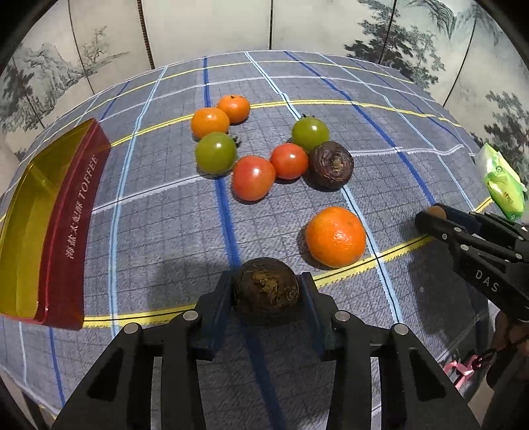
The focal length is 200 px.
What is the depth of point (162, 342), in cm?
6.3
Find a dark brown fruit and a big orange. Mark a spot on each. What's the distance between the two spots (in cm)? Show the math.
Dark brown fruit: pixel (266, 286), depth ≈ 10.1 cm
Big orange: pixel (336, 236), depth ≈ 11.1 cm
Gap across the image ≈ 4.7 cm
Depth gap = 11.1 − 10.1 = 1.0 cm
Straight-line distance = √(gap across the image² + depth gap²) = √(4.7² + 1.0²) = 4.8 cm
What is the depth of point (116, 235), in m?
0.140
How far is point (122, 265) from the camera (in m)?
0.129
